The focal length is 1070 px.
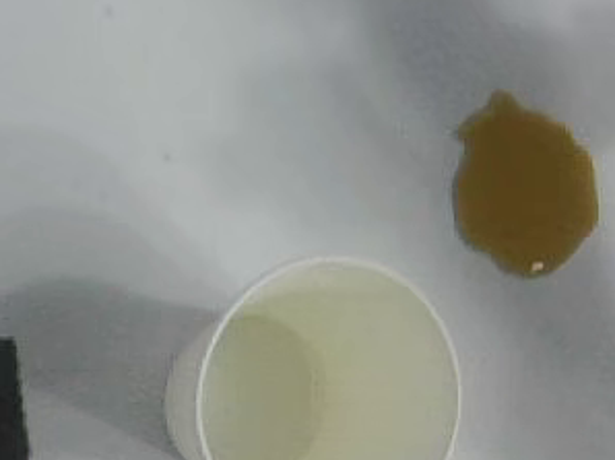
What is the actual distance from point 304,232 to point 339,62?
64 mm

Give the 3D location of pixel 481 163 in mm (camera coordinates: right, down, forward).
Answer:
(64, -24, 383)

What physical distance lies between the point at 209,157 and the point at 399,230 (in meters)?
0.072

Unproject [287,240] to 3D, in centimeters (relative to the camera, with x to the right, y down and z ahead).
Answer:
(-0.7, 0.4, 35.2)

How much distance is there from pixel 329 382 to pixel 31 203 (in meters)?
0.110

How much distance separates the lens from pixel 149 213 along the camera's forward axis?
1.110ft

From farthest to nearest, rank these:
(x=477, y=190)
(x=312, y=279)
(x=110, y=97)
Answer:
(x=477, y=190) > (x=110, y=97) > (x=312, y=279)

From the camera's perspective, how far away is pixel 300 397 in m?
0.343

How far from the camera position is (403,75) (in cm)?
37.9

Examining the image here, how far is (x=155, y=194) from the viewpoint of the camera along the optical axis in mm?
340

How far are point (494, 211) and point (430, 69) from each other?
0.058 meters

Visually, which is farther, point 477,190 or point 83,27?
point 477,190

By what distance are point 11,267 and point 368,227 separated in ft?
0.385

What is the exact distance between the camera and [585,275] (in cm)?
38.8

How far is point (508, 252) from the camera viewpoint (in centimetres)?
38.0

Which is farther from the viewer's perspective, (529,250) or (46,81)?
(529,250)

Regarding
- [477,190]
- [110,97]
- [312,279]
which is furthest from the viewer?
[477,190]

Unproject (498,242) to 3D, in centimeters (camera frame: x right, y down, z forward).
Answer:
(6.9, 0.5, 37.9)

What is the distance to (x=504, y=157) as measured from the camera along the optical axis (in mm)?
386

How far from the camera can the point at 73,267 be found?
32.7cm

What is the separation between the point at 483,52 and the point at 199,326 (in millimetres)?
152

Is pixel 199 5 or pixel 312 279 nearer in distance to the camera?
pixel 312 279

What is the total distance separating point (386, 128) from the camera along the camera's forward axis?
1.222 ft
